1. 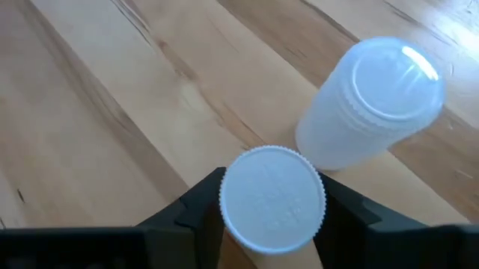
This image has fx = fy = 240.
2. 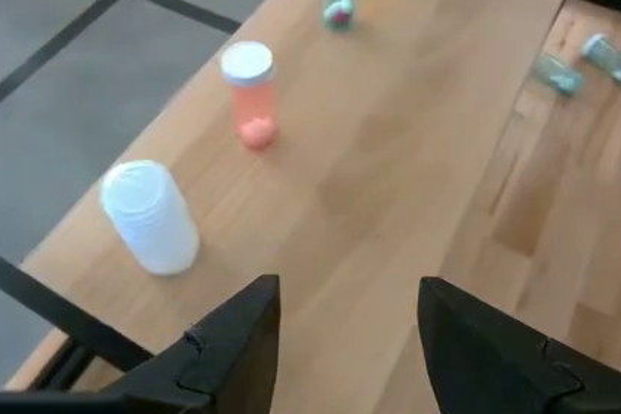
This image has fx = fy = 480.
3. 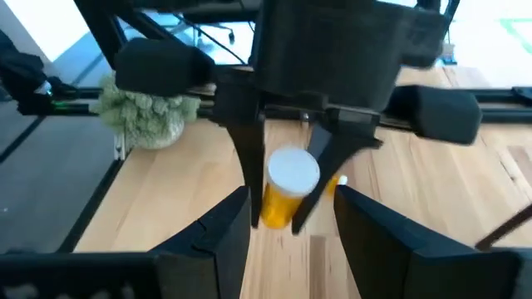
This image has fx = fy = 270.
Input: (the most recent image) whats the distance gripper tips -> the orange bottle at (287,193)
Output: That's about 0.7 in.
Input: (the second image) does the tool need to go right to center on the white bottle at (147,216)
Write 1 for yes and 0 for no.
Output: 0
